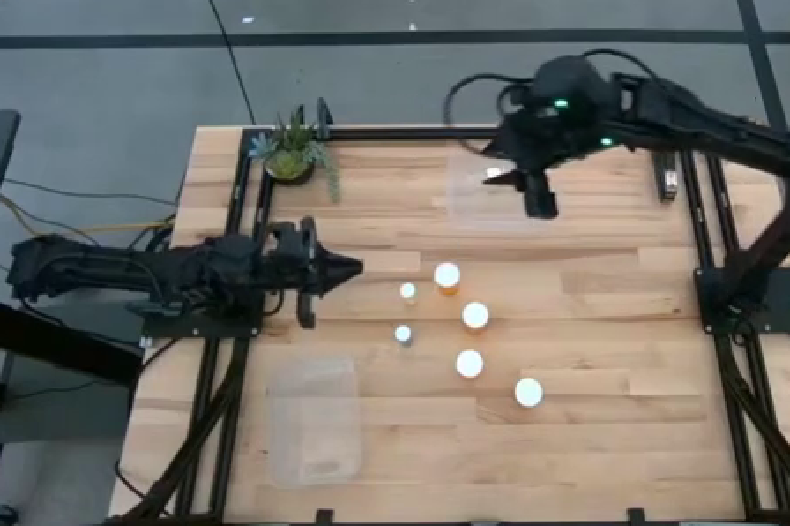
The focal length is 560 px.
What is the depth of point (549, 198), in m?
0.72
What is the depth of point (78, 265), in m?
0.81
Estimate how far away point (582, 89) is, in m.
0.62
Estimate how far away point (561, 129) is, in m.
0.69
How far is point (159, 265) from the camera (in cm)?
83.5
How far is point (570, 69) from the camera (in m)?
0.62
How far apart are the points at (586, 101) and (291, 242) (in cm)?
46.8
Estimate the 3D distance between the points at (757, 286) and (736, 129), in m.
0.37
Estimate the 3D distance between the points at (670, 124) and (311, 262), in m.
0.58
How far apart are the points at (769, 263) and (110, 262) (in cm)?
97.6
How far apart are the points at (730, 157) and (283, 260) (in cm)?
61.5
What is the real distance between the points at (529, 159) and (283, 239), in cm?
39.1
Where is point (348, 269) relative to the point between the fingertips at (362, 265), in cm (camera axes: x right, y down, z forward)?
-1.9, 0.4, -1.8
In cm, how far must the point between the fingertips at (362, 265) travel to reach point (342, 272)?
3.6
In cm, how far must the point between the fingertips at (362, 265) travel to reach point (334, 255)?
4.7
